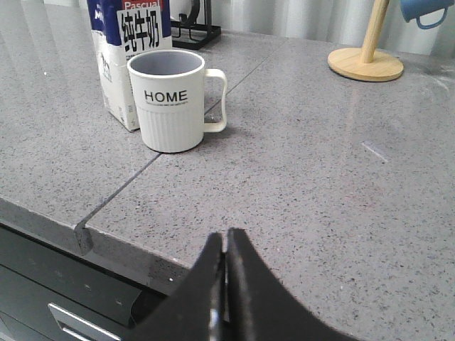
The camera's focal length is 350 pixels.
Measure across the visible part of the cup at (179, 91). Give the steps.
Physical span ~ 11.9 cm
Endpoints: (171, 48), (191, 148)
Apparent span = sqrt((191 - 171)**2 + (148 - 48)**2) = 102 px
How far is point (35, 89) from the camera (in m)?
0.549
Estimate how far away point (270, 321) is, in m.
0.063
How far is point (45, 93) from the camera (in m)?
0.537
